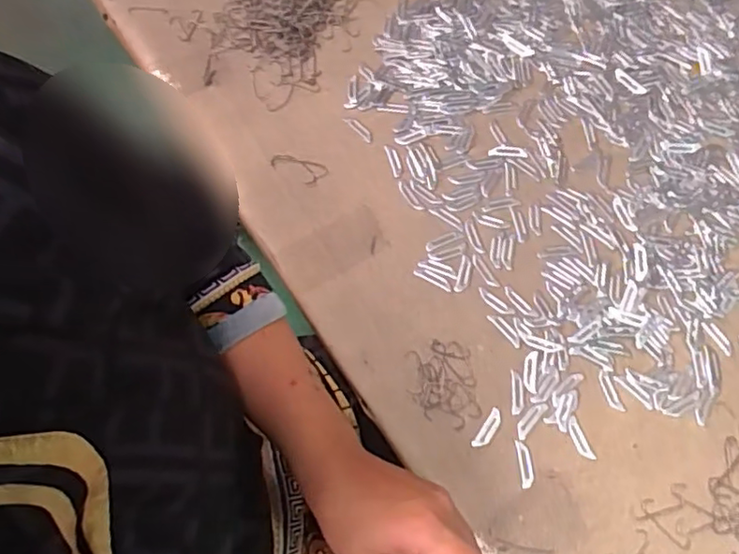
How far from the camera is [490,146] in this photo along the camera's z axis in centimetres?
57.5

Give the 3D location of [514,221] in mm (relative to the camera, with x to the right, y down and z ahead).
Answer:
(130, -50, 542)

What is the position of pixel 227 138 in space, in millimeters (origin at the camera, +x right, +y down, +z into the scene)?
(-137, -133, 585)

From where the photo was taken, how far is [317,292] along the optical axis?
1.711 feet

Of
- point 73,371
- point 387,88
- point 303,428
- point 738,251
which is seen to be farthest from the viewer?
point 387,88

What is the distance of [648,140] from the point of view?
1.862 ft

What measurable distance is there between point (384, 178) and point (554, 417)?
25.7 centimetres

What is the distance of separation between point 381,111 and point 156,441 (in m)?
0.401

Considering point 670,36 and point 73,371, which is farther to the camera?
point 670,36

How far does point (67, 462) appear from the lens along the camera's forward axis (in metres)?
0.230

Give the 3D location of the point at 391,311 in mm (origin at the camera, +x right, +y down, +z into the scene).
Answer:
(18, 29, 515)

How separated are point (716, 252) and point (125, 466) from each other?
493 mm

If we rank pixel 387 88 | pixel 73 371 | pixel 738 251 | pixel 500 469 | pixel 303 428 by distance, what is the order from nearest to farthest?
pixel 73 371
pixel 303 428
pixel 500 469
pixel 738 251
pixel 387 88

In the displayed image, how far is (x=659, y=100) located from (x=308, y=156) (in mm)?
344

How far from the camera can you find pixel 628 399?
1.584 feet

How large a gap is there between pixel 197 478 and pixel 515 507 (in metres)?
0.257

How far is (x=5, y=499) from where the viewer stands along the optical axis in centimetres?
22.1

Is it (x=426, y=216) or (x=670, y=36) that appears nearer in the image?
(x=426, y=216)

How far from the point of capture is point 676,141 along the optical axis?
567mm

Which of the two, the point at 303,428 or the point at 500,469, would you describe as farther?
the point at 500,469

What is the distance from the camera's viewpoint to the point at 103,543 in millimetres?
273

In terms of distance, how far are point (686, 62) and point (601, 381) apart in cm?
34.4

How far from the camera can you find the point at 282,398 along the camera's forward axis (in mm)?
389
